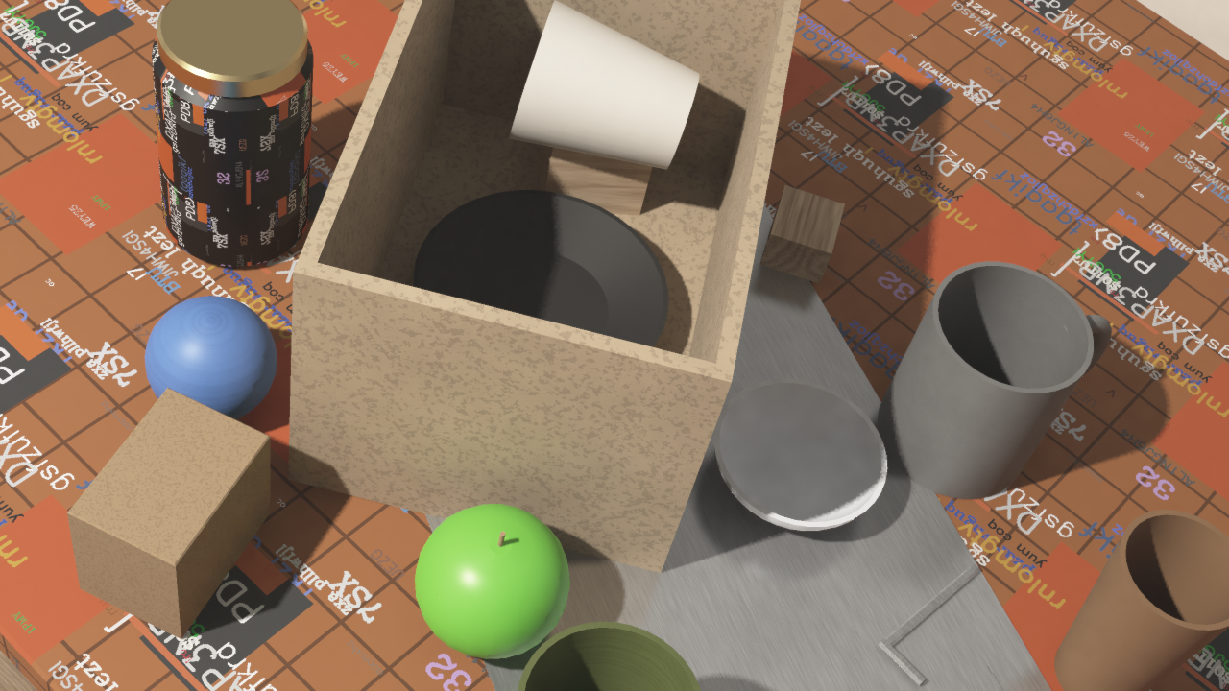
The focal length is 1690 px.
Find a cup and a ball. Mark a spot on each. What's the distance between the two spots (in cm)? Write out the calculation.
Cup: at (1130, 625), depth: about 80.6 cm
Ball: at (212, 354), depth: about 84.6 cm
Difference in the image plane: about 46.5 cm
Depth difference = 84.6 - 80.6 = 4.0 cm
Straight-line distance = sqrt(difference in the image plane^2 + depth difference^2) = sqrt(46.5^2 + 4.0^2) = 46.7 cm
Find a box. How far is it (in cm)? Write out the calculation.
Location: (172, 512)
Edge pixels: (106, 601), (234, 420)
Size in pixels = sqrt((234 - 106)^2 + (601 - 420)^2) = 222 px
True size: about 10.7 cm
Depth = focal length * true size / size in pixels = 1690 * 10.7 / 222 = 81.5 cm
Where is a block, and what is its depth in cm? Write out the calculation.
Location: (802, 234)
Edge pixels: (790, 274), (815, 194)
Size in pixels = sqrt((815 - 790)^2 + (274 - 194)^2) = 84 px
True size: about 5.1 cm
Depth = focal length * true size / size in pixels = 1690 * 5.1 / 84 = 102.6 cm
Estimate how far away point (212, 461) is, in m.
0.797
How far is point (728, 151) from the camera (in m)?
1.046
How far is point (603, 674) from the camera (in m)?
0.772
